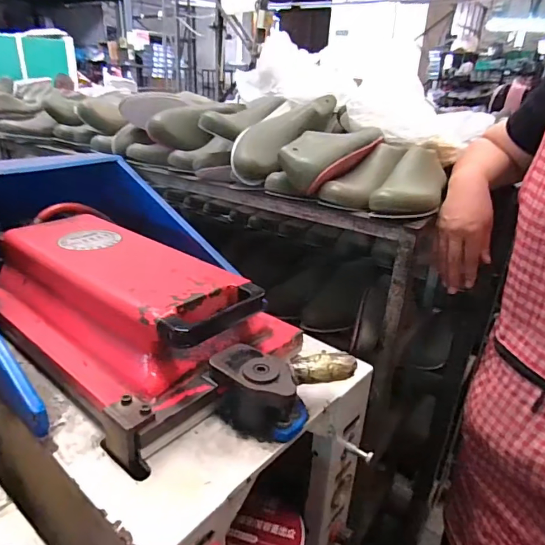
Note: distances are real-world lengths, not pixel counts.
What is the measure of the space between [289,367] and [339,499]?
334 millimetres

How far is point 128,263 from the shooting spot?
62.4 cm

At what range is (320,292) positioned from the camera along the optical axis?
2.874 ft

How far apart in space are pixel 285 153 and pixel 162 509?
1.671 feet

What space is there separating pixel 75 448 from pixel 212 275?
26.5 cm

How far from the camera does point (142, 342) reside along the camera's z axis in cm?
51.0

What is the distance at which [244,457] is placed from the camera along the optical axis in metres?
0.486

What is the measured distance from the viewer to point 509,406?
1.940 ft

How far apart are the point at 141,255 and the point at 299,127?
36.4cm

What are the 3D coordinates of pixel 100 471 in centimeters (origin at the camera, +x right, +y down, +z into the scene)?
(-18.0, 20.9, 45.5)

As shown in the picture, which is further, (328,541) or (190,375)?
(328,541)

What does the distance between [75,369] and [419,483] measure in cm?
99.9

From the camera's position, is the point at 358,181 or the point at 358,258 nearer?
the point at 358,181

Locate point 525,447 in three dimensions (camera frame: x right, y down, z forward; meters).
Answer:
(0.324, 0.224, 0.555)

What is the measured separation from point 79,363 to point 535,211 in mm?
642

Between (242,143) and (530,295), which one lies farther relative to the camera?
(242,143)

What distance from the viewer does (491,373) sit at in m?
0.644

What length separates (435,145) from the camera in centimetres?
81.3

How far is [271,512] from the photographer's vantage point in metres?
0.741

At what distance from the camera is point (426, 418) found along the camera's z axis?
1.087 meters

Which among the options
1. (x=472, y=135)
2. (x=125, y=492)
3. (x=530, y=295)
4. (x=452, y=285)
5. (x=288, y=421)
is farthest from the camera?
(x=472, y=135)

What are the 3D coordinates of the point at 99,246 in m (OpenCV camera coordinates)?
(-0.272, -0.041, 0.681)

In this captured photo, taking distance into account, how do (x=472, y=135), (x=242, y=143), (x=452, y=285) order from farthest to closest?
(x=472, y=135) → (x=242, y=143) → (x=452, y=285)
